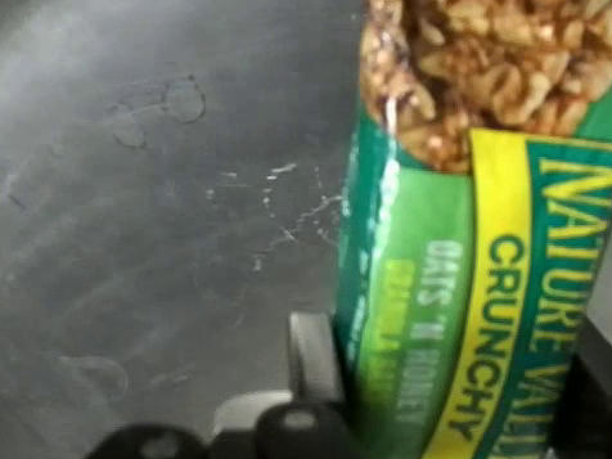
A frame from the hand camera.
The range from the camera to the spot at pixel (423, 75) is 5 inches.
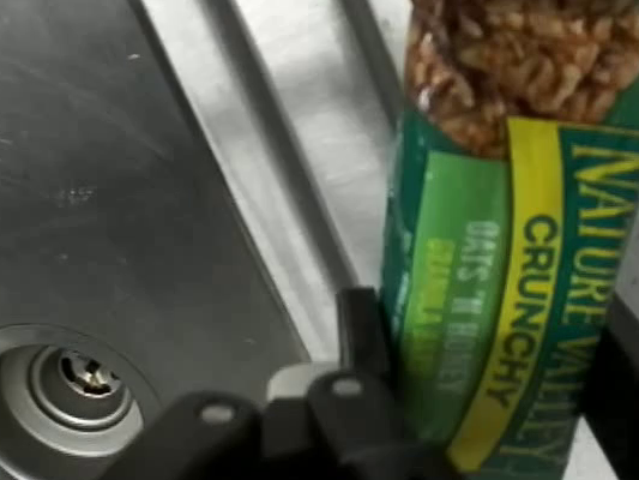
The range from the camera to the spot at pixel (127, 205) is 15 inches.
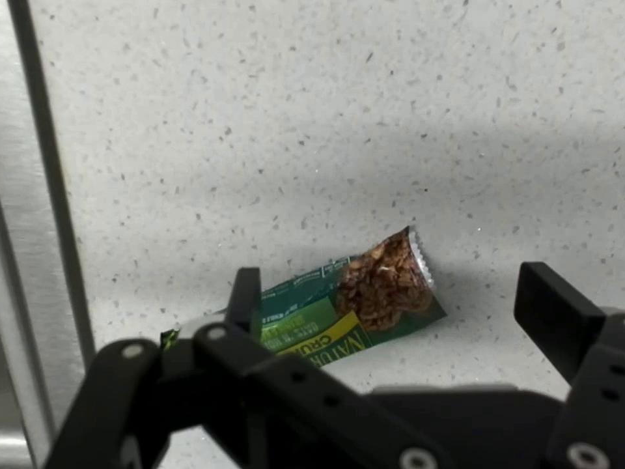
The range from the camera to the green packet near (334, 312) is 8 inches.
